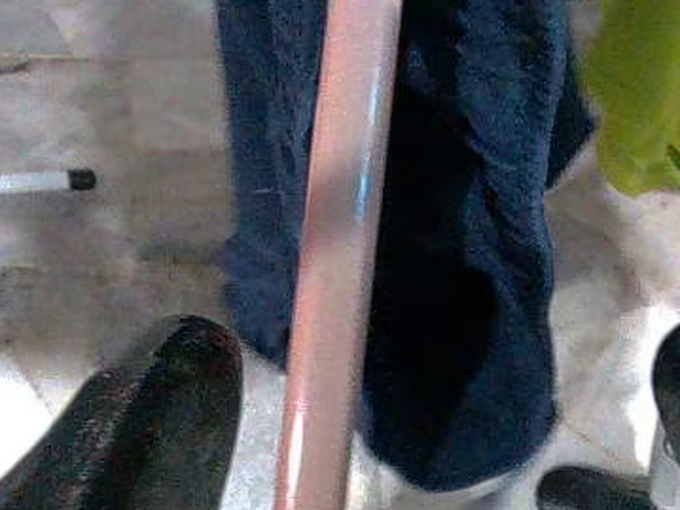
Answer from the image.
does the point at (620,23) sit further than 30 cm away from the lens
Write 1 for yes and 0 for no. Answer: 1
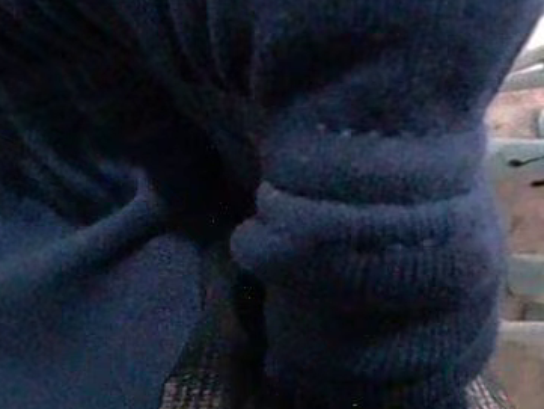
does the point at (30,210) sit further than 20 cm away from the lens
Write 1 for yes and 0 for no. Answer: 0
